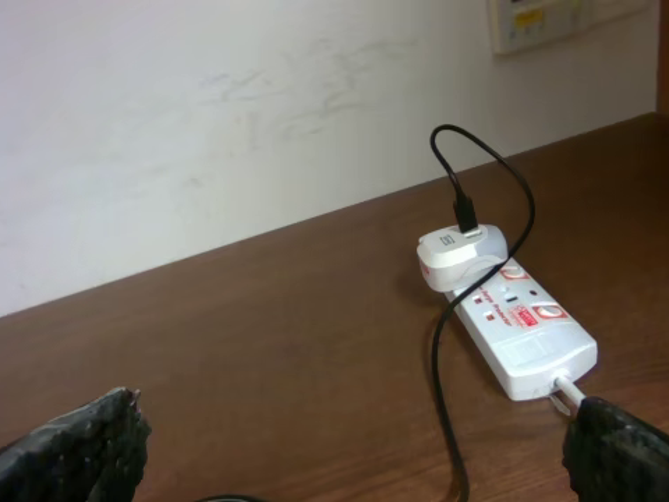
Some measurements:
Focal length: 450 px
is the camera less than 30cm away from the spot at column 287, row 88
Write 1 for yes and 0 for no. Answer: 0
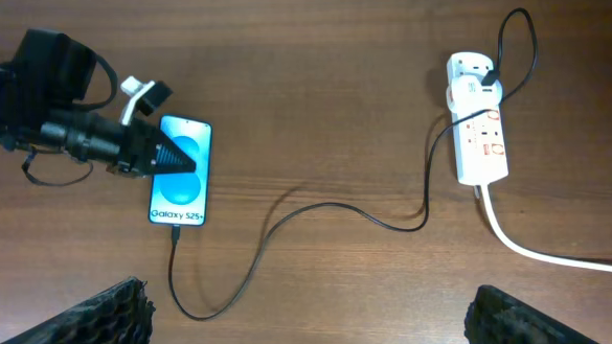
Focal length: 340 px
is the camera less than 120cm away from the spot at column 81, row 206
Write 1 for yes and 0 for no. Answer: 1
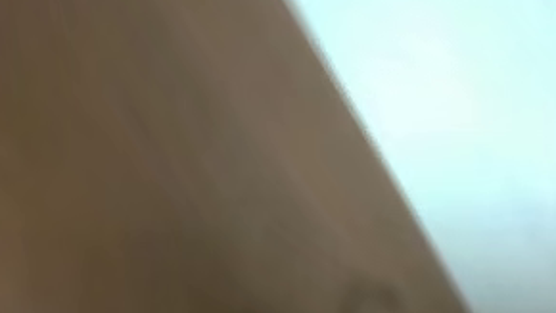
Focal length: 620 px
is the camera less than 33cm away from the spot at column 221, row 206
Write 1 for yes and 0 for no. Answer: 0
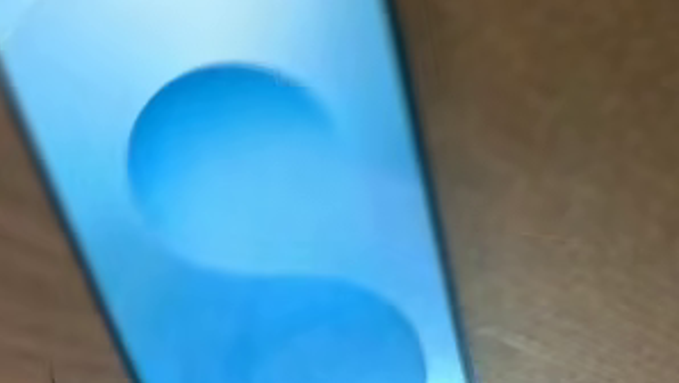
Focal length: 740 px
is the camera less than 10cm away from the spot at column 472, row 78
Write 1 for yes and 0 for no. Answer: 0
